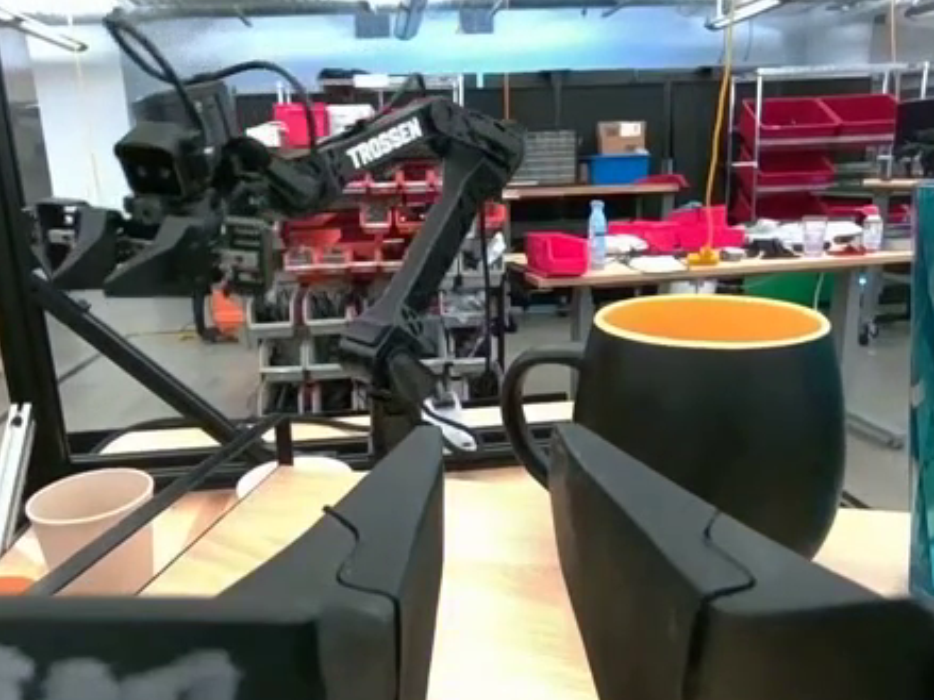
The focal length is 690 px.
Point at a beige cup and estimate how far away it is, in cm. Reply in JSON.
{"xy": [96, 490], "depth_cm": 50.2}
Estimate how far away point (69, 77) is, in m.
4.883
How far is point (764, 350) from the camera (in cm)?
22.8
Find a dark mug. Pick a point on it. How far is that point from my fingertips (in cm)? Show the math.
Where the fingertips would meet: pixel (496, 451), depth ~ 10.9 cm
Dark mug: pixel (707, 367), depth ~ 23.0 cm
Ahead = object depth - fingertip depth = 23.0 - 10.9 = 12.1 cm
Right of the fingertips ~ 8.2 cm
Down from the fingertips ~ -0.7 cm
Straight-line distance = sqrt(ahead**2 + right**2 + down**2) = sqrt(12.1**2 + 8.2**2 + (-0.7)**2) = 14.6 cm
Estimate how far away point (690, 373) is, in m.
0.232
